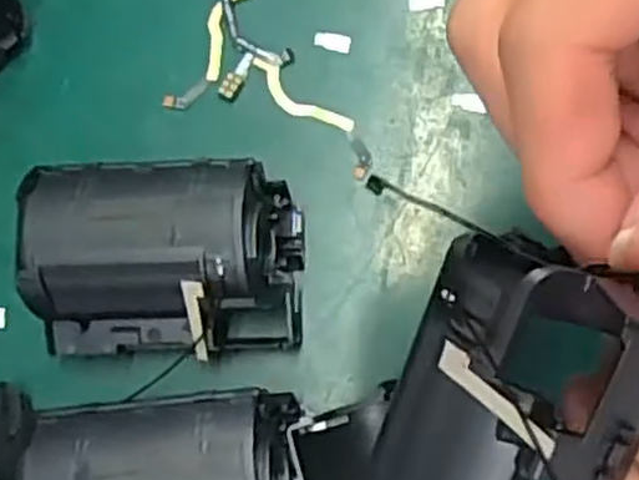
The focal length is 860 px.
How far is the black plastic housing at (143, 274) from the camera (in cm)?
23.9
